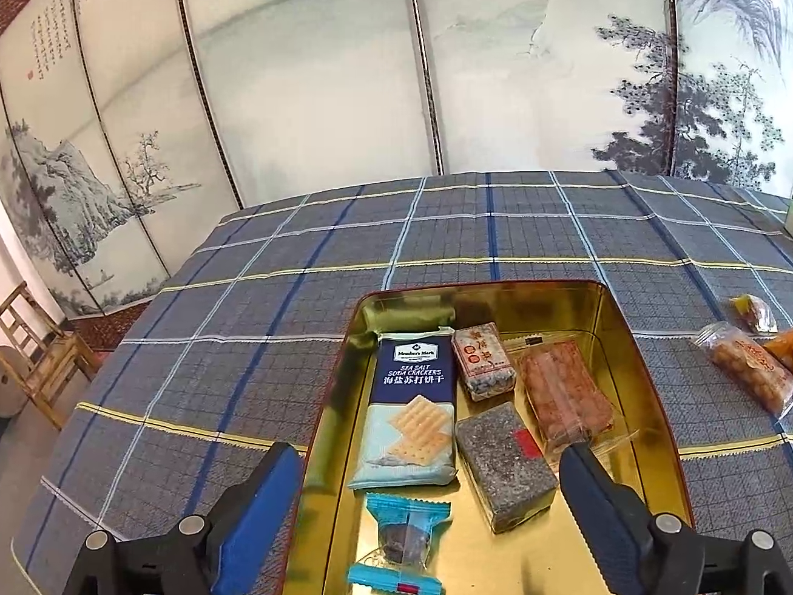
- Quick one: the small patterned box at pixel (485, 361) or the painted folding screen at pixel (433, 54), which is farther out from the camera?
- The painted folding screen.
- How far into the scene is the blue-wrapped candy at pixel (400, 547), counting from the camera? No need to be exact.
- 16 centimetres or so.
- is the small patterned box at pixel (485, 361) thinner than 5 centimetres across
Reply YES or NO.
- YES
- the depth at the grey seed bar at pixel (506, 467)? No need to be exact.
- Maybe 18 centimetres.
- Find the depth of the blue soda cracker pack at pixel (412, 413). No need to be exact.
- Roughly 22 centimetres from the viewpoint.
